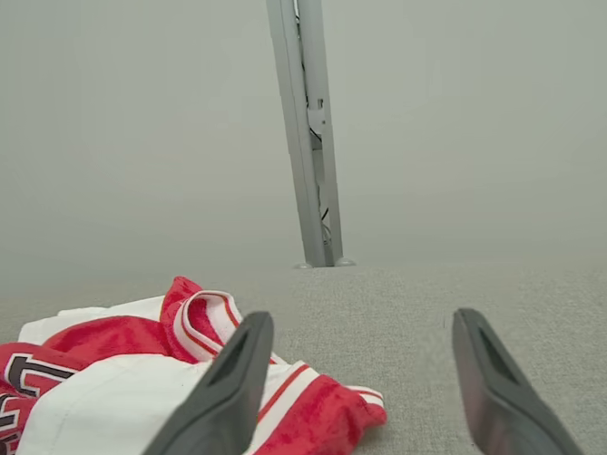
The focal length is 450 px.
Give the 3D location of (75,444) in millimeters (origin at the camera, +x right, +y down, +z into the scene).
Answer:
(-106, 101, 215)

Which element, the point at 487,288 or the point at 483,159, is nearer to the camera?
the point at 487,288

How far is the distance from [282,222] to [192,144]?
0.176 metres

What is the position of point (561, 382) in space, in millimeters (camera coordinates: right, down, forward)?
(160, 97, 259)

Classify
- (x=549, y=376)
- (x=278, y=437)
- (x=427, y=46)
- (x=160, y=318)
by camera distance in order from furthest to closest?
(x=427, y=46) → (x=160, y=318) → (x=549, y=376) → (x=278, y=437)

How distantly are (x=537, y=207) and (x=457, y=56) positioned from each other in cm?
25.7

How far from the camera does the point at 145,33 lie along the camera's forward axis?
639 mm

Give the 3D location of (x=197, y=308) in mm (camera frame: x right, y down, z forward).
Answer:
(-73, 57, 318)

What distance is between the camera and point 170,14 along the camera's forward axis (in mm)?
628

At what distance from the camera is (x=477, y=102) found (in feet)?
2.031

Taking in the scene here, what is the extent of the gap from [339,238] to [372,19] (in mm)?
329

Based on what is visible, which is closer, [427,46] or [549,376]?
[549,376]

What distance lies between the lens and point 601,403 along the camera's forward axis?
239mm

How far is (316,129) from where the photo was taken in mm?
673

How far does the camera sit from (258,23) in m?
0.621

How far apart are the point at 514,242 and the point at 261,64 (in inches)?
18.44

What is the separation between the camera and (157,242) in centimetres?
75.1

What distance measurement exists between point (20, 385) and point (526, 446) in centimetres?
26.2

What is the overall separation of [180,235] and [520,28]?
1.914ft

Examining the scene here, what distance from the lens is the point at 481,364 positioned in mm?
79

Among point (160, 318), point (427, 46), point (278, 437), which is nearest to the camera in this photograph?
point (278, 437)

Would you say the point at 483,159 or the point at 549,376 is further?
the point at 483,159

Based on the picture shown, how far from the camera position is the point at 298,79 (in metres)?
0.645
